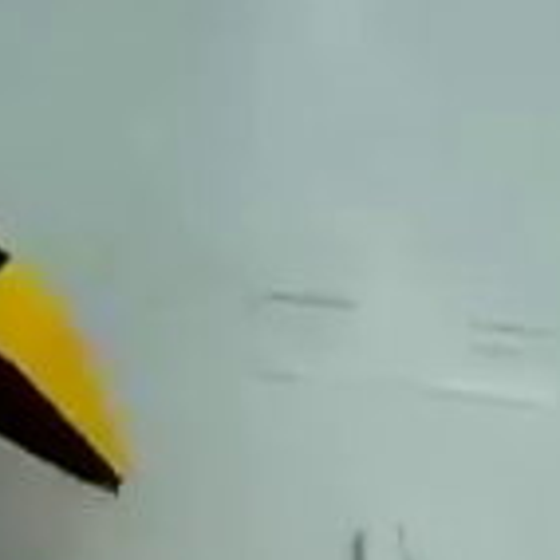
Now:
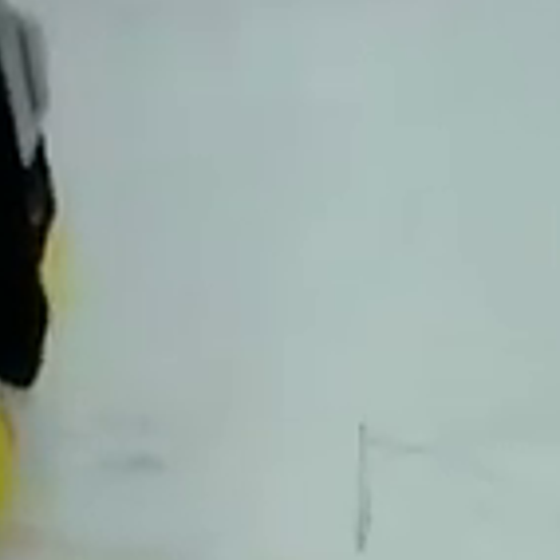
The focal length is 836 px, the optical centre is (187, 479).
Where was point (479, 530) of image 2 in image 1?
[342, 361]
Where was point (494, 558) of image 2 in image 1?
[357, 382]
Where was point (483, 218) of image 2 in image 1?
[369, 131]
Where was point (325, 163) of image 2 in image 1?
[224, 99]
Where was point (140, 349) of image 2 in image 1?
[44, 241]
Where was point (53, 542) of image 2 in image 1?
out of view
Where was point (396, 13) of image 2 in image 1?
out of view
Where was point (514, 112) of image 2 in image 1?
[413, 51]
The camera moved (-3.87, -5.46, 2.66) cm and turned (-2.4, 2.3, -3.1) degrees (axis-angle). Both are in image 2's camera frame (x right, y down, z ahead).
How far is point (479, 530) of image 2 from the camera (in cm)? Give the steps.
Same point in image 1: (342, 361)
Lens distortion: too large to triangulate
Depth ≈ 20.7 cm
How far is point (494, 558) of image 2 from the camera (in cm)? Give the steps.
Same point in image 1: (357, 382)
Lens distortion: too large to triangulate
Depth ≈ 20.3 cm
